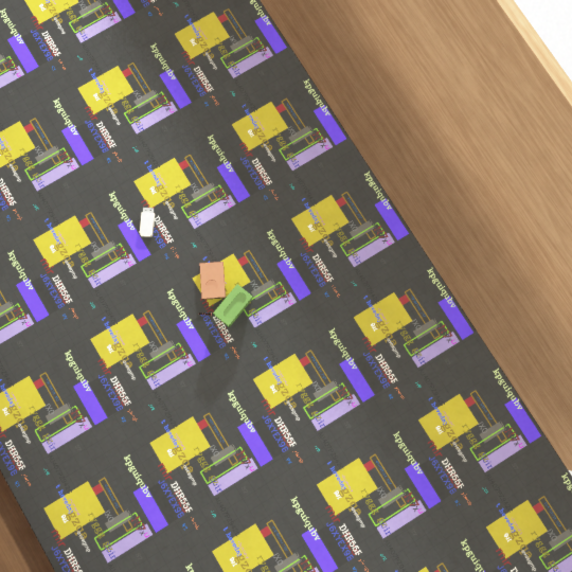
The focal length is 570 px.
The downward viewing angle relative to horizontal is 82°.
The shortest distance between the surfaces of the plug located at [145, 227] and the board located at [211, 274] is 98 millimetres.
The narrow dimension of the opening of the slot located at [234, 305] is 16 millimetres.
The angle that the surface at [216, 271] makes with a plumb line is 90°.
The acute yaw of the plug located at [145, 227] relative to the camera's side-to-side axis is 86°.
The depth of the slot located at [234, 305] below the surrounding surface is 6 millimetres.
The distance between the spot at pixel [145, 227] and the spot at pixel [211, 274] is 143 millimetres.
